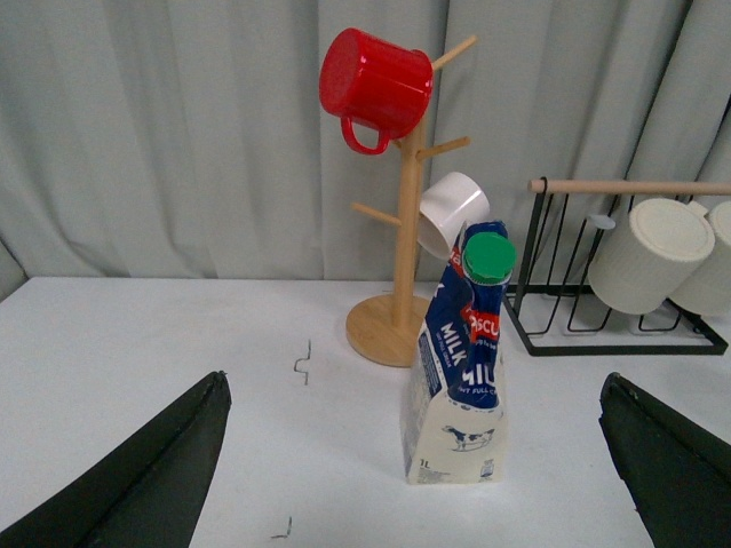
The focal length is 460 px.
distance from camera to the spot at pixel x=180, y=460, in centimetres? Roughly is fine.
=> The spot at pixel x=180, y=460 sits about 8 centimetres away.
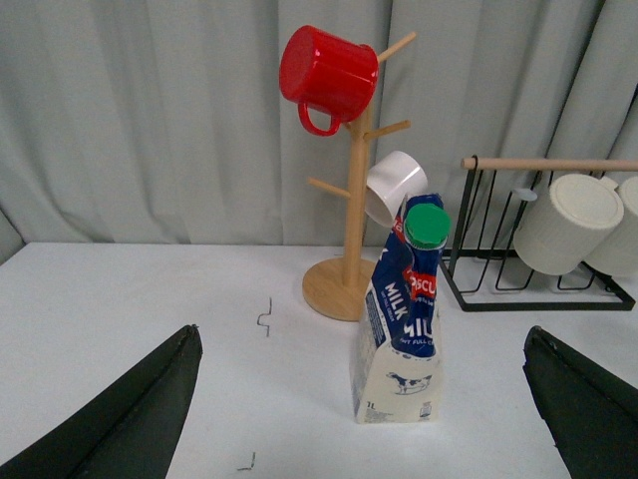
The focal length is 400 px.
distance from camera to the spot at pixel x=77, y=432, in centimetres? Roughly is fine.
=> The spot at pixel x=77, y=432 sits about 6 centimetres away.
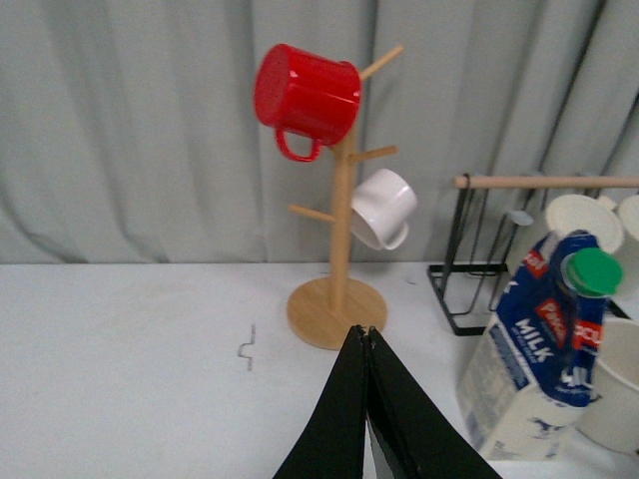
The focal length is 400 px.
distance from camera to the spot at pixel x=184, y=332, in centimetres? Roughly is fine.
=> The spot at pixel x=184, y=332 sits about 48 centimetres away.
